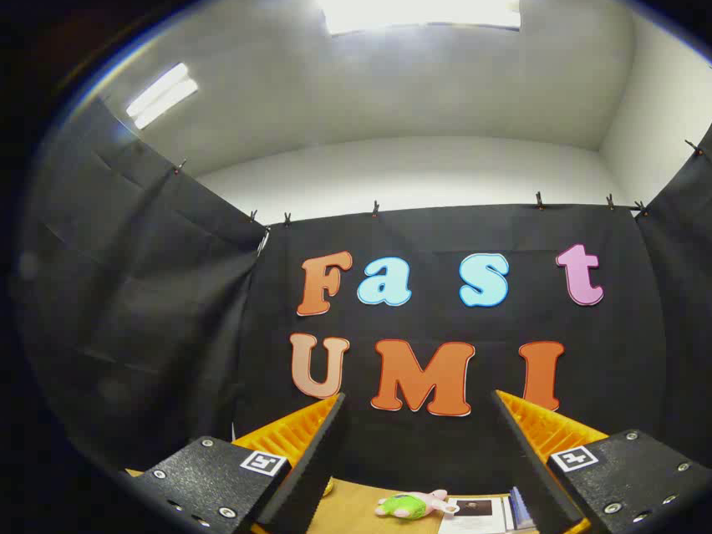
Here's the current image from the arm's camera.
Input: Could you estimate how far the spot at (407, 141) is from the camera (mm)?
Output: It's about 2448 mm away.
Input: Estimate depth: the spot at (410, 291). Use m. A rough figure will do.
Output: Maybe 1.05 m.
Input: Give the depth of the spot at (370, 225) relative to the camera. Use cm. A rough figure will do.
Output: Around 133 cm.
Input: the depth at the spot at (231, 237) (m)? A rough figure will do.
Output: About 1.42 m from the camera.
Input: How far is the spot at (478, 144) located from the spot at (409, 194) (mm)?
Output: I'd say 1037 mm.
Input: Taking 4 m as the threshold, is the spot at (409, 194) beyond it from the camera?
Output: Nope.
